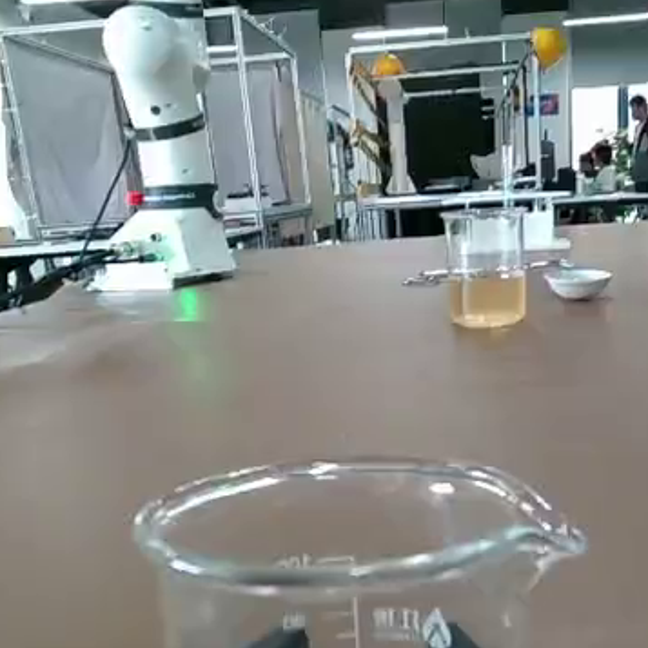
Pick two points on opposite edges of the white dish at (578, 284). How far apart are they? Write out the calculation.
Actual span ≈ 5.8 cm
Edge pixels: (549, 284), (607, 284)
Span in pixels = 607 - 549 = 58 px
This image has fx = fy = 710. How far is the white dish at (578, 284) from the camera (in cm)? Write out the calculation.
Depth = focal length × actual span / span in pixels = 710 × 5.8 / 58 = 71.0 cm
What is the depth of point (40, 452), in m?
0.384
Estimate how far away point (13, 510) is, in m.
0.311
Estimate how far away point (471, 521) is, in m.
0.164
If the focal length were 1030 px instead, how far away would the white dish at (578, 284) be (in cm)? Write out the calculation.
Depth = focal length × actual span / span in pixels = 1030 × 5.8 / 58 = 103.0 cm
